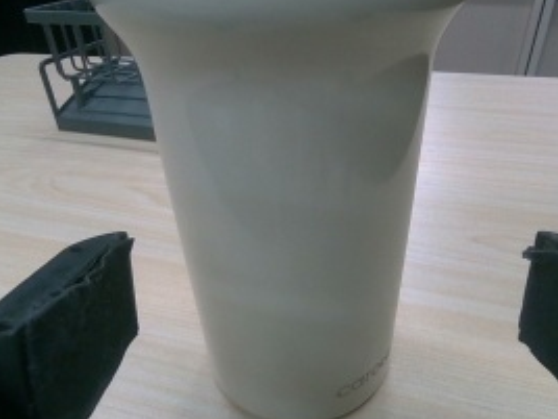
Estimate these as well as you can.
**Which would the camera see as farther away: the tumbler seen at [296, 190] or the spot at [498, 263]?**
the spot at [498, 263]

**Under 6.2 cm from the camera, the spot at [371, 176]?**
no

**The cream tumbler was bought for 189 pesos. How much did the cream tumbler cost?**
The cream tumbler cost 189 pesos.

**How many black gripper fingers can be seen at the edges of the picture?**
Two black gripper fingers can be seen.

**How far back from the lens is the spot at [186, 11]? No need to be exact.**
9 cm

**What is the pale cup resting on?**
The pale cup is resting on a light wood-grain table.

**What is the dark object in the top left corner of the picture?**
A dark wire rack or basket.

